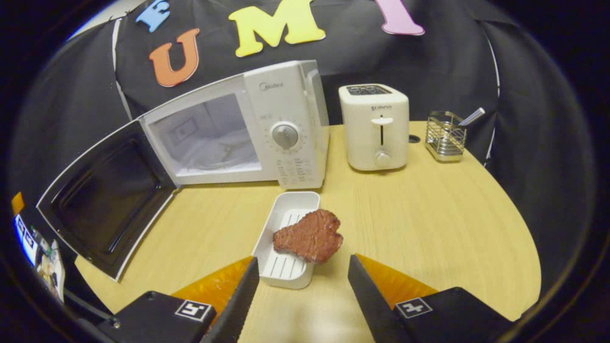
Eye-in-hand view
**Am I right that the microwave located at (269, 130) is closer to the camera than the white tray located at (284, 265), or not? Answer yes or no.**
no

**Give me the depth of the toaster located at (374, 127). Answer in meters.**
around 0.341m

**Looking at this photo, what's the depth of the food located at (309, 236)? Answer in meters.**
around 0.220m

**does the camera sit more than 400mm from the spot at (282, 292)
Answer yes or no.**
no

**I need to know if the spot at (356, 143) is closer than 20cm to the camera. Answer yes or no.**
no

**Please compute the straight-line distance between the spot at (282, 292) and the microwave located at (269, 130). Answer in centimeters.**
around 27.3cm

